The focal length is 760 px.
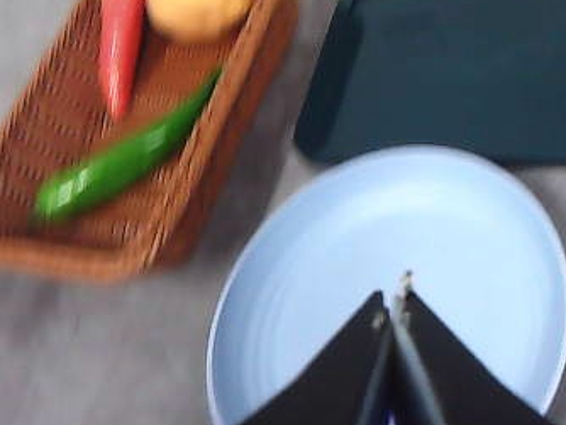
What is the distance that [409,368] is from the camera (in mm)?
104

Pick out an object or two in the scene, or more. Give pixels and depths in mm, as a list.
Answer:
- dark tray (549,49): 433 mm

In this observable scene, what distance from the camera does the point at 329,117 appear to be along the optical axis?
1.657ft

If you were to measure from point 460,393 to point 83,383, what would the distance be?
1.470ft

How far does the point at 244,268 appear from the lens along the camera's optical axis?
457mm

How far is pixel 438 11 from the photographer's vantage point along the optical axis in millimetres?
497

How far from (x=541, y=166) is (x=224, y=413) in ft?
0.707

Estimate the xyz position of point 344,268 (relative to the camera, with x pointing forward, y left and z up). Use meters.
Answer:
(0.445, -0.036, -0.033)

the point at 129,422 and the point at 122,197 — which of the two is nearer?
the point at 129,422

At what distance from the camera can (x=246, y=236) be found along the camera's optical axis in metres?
0.498

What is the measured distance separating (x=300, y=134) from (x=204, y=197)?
74mm

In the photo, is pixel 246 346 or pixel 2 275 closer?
pixel 246 346

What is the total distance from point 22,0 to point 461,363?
0.801 m

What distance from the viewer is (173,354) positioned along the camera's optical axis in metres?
0.483

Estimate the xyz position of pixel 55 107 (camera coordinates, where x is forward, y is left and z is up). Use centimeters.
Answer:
(59.8, 16.8, 7.9)

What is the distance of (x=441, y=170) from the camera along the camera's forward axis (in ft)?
1.375

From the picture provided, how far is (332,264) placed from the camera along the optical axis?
0.451 meters

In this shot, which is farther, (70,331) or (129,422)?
(70,331)
